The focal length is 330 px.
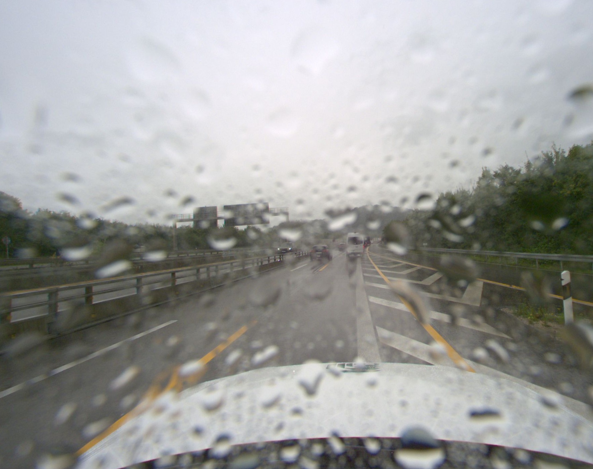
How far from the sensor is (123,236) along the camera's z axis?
60357 millimetres

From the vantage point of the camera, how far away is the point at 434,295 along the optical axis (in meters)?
8.76

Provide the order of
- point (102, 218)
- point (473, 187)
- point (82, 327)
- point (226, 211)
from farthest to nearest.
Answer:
point (226, 211) > point (102, 218) > point (473, 187) > point (82, 327)

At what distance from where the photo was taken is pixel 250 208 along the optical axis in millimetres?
68250

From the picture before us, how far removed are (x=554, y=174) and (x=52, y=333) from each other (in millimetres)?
27951

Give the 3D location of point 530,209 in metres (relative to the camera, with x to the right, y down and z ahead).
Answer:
(17.08, -1.78, 21.26)

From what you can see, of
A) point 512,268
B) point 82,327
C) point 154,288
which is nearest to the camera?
point 82,327

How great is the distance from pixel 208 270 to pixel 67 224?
154 ft

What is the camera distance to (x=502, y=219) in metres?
26.9

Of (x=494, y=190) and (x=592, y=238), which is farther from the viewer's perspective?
(x=494, y=190)

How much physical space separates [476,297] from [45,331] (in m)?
9.22

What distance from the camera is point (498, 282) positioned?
10831 mm

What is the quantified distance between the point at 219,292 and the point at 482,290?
30.8 feet

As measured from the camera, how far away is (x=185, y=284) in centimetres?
1045

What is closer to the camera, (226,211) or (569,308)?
(569,308)

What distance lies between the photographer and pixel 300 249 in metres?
30.6

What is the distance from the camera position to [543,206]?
20698 millimetres

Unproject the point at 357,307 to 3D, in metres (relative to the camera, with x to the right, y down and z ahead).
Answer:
(1.49, 1.71, 7.58)

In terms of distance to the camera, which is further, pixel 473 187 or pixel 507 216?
pixel 473 187

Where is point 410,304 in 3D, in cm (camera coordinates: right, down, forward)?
(280, 169, 753)

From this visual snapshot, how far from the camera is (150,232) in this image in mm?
66285

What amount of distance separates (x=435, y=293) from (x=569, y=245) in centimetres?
1672

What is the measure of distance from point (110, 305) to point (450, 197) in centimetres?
4323
